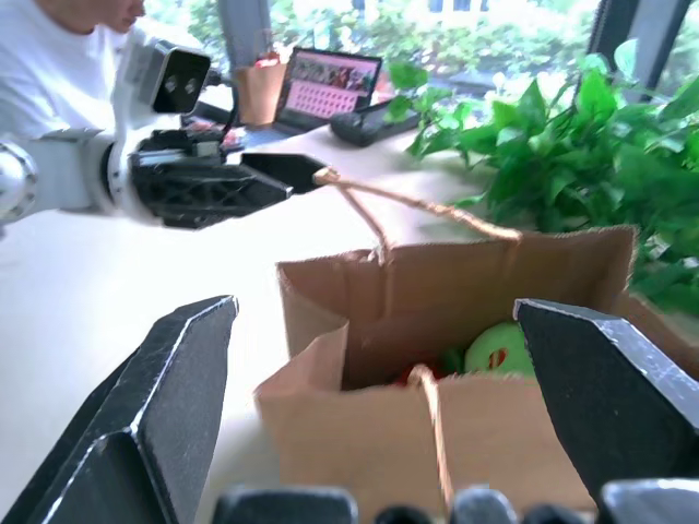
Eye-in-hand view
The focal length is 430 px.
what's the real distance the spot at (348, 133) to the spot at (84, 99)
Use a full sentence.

The direct distance between the spot at (348, 133) and the spot at (84, 99) works out to 0.569 metres.

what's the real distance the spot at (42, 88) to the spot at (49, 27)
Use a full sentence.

The direct distance between the spot at (42, 88) and the spot at (49, 27) works out to 0.116 metres.

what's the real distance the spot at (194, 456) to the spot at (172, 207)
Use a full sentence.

The direct distance between the spot at (194, 456) and the spot at (172, 207) works out to 0.214 metres.

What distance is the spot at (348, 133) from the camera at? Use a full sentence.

The photo places the spot at (348, 133) at a depth of 0.719 metres.

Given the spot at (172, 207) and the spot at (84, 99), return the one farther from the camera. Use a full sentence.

Of the spot at (172, 207) and the spot at (84, 99), the one farther from the camera is the spot at (84, 99).

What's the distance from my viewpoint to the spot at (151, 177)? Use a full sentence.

The spot at (151, 177) has a depth from the camera of 0.259 metres.

